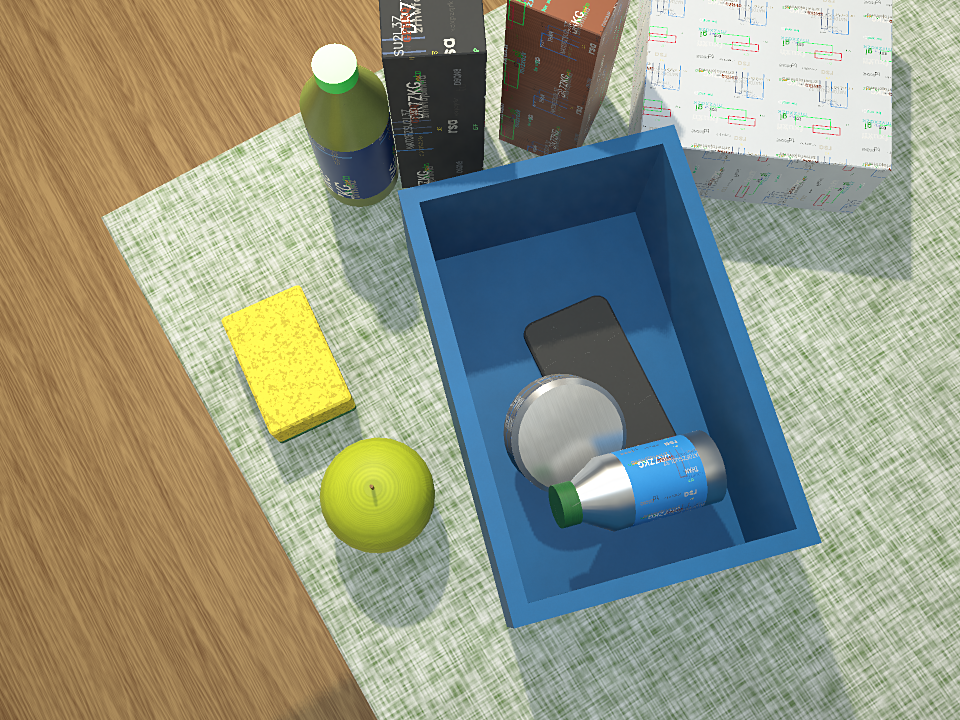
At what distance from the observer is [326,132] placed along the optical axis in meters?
0.675

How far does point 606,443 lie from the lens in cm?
68.5

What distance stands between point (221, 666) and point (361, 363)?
2.682 ft

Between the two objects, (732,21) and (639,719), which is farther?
(732,21)

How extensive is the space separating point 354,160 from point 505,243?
0.467 ft

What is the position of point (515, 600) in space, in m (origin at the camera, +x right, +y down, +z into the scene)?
(0.022, 0.148, 0.590)

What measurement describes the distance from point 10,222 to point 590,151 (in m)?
1.223

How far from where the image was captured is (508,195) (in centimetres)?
68.7

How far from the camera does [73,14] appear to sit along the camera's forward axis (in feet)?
5.438

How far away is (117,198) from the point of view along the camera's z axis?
1570mm

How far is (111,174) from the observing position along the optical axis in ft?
5.185

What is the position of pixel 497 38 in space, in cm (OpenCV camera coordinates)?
(1.5, -27.7, 82.8)

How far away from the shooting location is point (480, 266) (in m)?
0.771

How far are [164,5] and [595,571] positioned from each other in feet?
4.526

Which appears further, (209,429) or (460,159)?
(209,429)

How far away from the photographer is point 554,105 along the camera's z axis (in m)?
0.716

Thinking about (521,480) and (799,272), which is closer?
(521,480)
